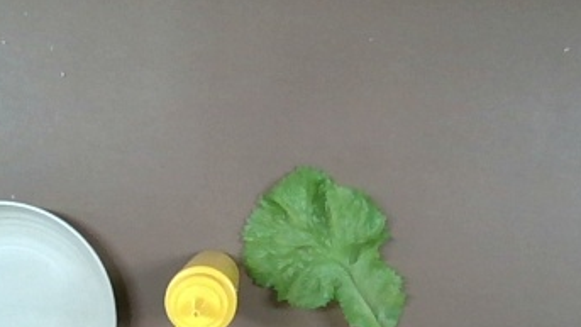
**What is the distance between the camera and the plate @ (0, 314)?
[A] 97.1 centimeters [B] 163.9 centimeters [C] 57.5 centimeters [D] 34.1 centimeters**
C

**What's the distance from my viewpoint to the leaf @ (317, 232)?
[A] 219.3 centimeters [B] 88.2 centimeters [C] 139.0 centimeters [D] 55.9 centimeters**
D

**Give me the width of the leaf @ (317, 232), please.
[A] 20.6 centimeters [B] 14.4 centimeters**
B

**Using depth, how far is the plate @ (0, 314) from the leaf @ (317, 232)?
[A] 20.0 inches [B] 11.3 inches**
B

